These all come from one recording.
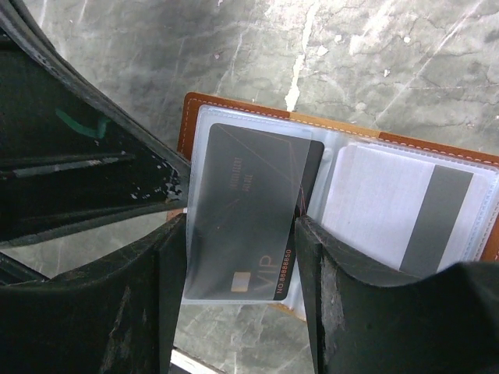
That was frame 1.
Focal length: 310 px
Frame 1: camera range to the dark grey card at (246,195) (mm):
140
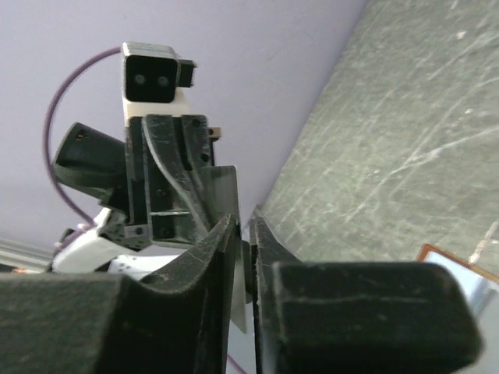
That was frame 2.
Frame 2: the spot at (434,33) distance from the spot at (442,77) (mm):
100
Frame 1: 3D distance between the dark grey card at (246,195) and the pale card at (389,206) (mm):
63
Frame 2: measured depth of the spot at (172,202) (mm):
230
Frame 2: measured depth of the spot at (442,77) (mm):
428
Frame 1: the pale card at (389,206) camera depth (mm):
130
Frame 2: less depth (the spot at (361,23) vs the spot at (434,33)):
spot at (434,33)
